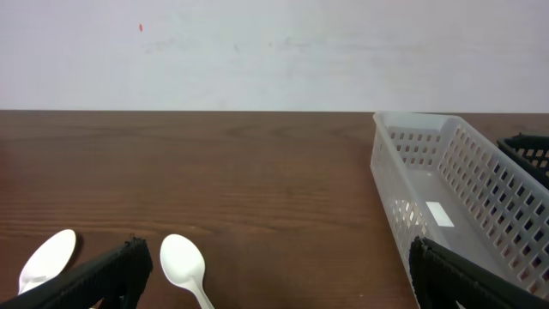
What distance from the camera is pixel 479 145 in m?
0.34

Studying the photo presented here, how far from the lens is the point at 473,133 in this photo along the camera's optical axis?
356 millimetres

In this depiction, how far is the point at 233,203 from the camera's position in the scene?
361mm

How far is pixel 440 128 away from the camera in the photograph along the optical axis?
0.40 m

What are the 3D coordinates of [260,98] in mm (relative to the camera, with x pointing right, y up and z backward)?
(-36, 121, -597)

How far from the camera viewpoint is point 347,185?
40.3 cm

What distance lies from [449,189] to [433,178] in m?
0.03

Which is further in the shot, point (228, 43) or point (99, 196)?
point (228, 43)

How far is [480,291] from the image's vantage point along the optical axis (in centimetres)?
6.2

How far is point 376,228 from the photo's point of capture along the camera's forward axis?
1.094 ft

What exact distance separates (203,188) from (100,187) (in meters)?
0.14

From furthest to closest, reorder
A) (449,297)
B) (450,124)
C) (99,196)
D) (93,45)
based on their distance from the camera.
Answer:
1. (93,45)
2. (450,124)
3. (99,196)
4. (449,297)

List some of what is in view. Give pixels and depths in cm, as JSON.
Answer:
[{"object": "white basket", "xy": [455, 172], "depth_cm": 38.9}]

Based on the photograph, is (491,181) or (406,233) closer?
(406,233)

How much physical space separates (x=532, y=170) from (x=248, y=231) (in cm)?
31.6

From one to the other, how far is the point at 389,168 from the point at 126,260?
0.32 m

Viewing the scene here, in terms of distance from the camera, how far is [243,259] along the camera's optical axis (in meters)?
0.29

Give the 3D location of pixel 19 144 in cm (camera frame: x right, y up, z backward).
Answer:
(-43.2, 1.8, -46.2)
